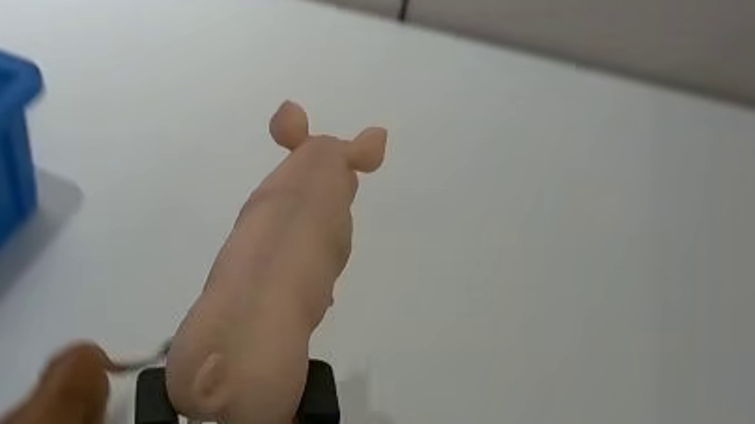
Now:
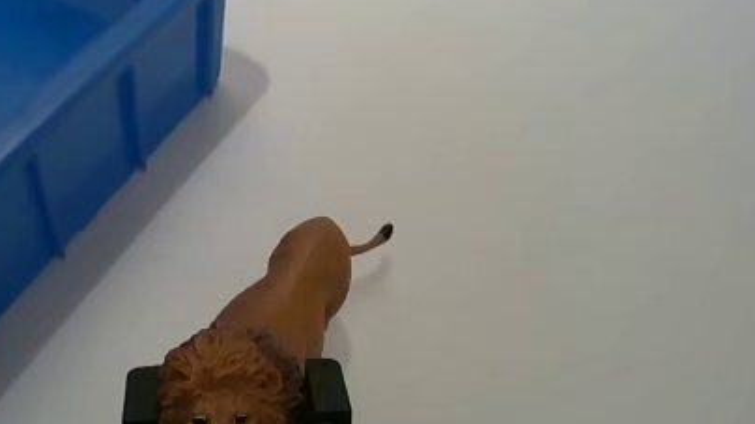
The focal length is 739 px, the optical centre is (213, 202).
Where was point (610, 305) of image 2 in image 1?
[374, 358]
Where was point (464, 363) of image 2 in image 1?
out of view
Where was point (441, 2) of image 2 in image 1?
[235, 117]
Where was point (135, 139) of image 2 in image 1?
out of view
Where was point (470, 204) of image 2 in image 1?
hidden
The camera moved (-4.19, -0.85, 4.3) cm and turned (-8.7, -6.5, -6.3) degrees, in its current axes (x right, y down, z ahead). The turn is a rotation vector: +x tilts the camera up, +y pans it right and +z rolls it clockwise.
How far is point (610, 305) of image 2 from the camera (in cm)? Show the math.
Same point in image 1: (374, 358)
Lens distortion: small
Corrected for the turn = (374, 358) rotated by (8.7, 6.5, 6.3) degrees = (447, 268)
Disparity in x = 447 - 610 = -163 px
Pixels from centre = 447 - 213 = 234 px
Depth = (focal length × move right - pixels from centre × move ahead) / disparity = (739 × (-4.19) - 234 × 4.3) / (-163) = (-3096.41 - 1006.2) / (-163) = -4102.61 / (-163) = 25.2 cm
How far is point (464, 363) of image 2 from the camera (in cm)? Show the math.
Same point in image 1: out of view, so can't triangulate
Depth ≈ 23.2 cm
